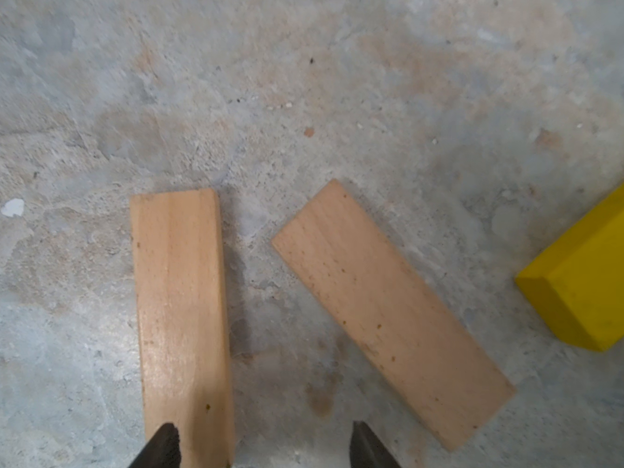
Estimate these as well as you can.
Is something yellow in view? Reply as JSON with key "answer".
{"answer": "yes"}
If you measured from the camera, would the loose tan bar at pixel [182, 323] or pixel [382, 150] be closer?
loose tan bar at pixel [182, 323]
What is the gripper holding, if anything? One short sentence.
The gripper is open and isn't holding anything.
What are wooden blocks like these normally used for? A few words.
building or stacking
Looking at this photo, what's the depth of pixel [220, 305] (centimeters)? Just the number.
10.2
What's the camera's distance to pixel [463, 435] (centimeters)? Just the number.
11.0
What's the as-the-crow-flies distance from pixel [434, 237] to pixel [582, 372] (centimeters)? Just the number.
7.2
